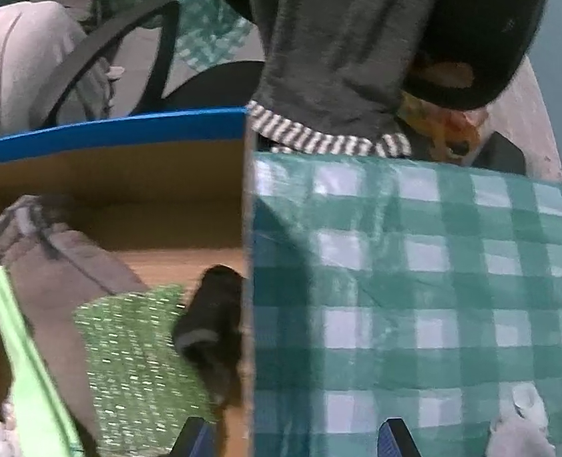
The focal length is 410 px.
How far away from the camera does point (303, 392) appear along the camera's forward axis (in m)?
0.27

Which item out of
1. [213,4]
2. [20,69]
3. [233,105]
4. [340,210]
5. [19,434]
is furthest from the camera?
[213,4]

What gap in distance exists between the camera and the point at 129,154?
24.8cm

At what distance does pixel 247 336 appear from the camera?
170 millimetres

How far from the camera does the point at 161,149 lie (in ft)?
0.80

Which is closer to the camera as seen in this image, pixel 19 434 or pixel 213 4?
pixel 19 434

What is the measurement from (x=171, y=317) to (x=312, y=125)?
1.404 feet

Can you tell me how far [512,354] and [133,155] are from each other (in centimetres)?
31.4

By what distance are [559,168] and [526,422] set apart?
0.67 m

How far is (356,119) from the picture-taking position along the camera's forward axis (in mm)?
590

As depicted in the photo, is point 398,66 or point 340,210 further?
point 398,66

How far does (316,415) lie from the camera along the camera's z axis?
26.0cm

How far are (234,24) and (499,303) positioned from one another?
140.4cm

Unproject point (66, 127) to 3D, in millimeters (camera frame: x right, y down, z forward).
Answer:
(-126, -66, 217)

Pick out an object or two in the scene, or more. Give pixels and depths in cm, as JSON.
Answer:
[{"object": "cardboard box", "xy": [82, 339], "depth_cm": 23.9}]

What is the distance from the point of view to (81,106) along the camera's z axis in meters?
1.08

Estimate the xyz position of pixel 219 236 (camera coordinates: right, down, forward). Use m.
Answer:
(-0.046, 0.005, 0.306)

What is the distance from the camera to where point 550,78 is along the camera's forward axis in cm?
72.6
